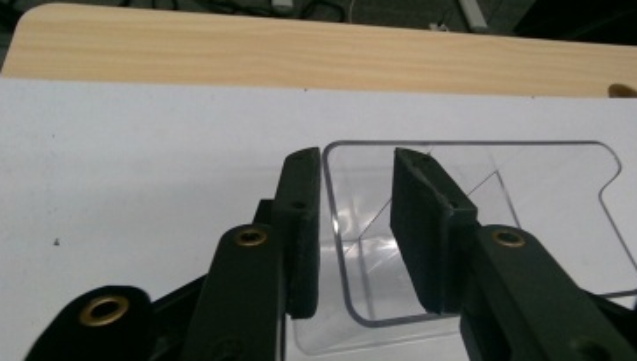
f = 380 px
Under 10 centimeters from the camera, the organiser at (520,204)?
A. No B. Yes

A. No

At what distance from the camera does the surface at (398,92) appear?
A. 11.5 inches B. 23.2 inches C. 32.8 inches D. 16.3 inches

A. 11.5 inches

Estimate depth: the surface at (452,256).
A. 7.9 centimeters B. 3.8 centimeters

A. 7.9 centimeters

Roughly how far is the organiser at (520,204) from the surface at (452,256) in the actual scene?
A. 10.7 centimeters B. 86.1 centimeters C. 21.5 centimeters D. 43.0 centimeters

C. 21.5 centimeters

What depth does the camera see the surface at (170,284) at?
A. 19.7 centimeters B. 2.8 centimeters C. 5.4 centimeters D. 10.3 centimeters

A. 19.7 centimeters

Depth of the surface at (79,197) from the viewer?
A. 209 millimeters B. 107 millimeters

A. 209 millimeters

